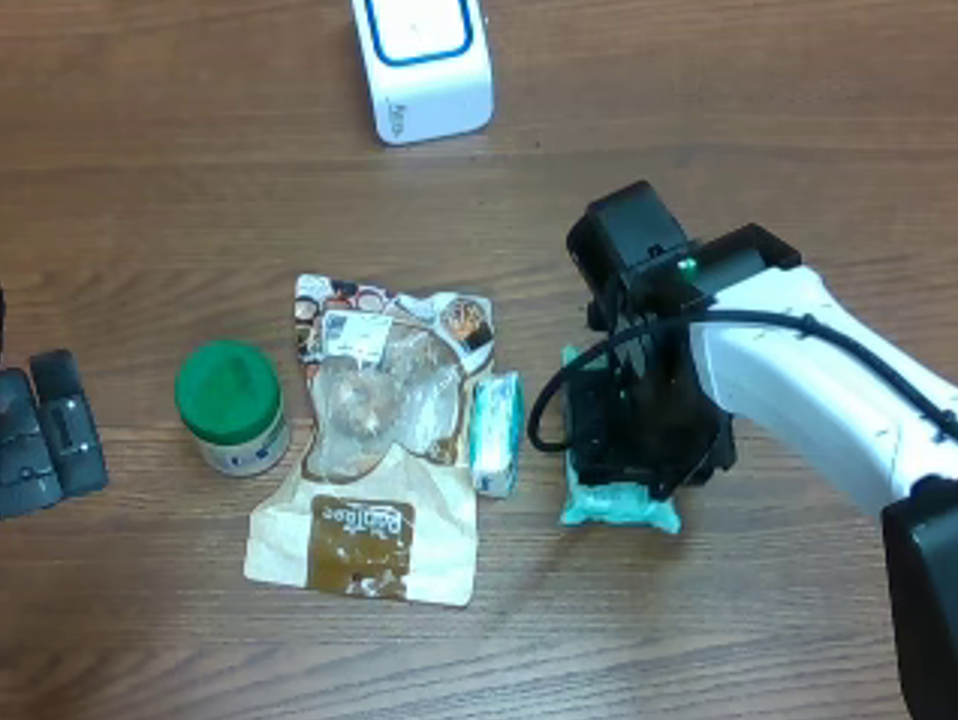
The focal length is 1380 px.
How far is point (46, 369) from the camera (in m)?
0.649
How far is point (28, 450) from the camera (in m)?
0.626
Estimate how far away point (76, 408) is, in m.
0.649
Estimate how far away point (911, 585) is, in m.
0.501
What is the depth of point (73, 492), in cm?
65.3
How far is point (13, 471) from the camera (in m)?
0.625
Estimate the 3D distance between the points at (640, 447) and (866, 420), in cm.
27.3
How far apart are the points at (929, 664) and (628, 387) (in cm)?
30.7
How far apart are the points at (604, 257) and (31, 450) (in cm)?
32.6
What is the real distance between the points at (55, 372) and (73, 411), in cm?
2.1
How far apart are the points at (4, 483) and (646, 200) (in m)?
0.366
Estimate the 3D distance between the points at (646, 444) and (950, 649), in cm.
33.3
